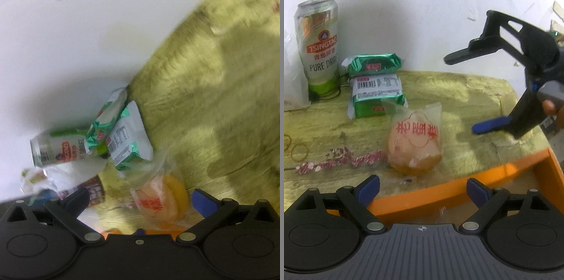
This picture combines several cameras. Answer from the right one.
From point x=527, y=172, how far is the yellow-green bench at x=465, y=96? [cm] 20.1 cm
Give the depth of point x=466, y=134 relative to the camera. [cm] 27.0 cm
how much deeper in the frame is the yellow-green bench at x=465, y=96 than point x=347, y=166
[cm] 13.8 cm
Which is nearer to us in this shot, point x=550, y=76 or point x=505, y=158? point x=550, y=76
Give me the depth of point x=527, y=172. [cm] 26.1 cm
Determine whether point x=411, y=187 is located at a distance greater than 30 cm from the camera. Write 1 for yes and 0 for no. 0
What distance separates point x=411, y=187 from point x=466, y=134? [cm] 13.2 cm
